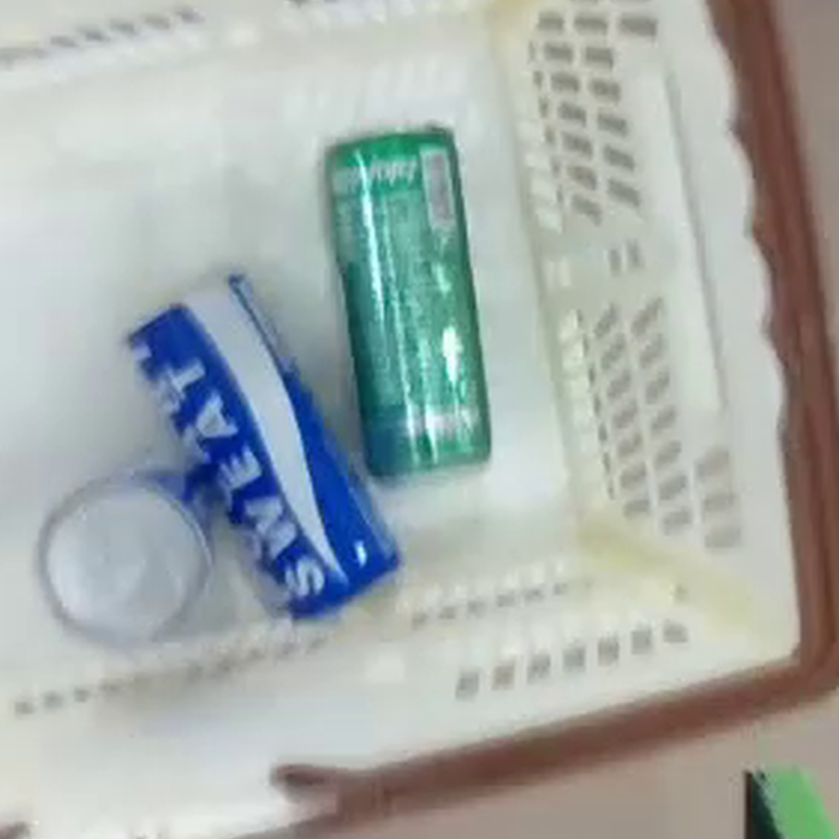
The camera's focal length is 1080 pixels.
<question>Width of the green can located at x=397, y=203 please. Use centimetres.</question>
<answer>4.9 cm</answer>
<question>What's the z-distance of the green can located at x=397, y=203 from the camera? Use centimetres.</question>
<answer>39.4 cm</answer>
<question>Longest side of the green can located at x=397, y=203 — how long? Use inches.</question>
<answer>5.1 in</answer>
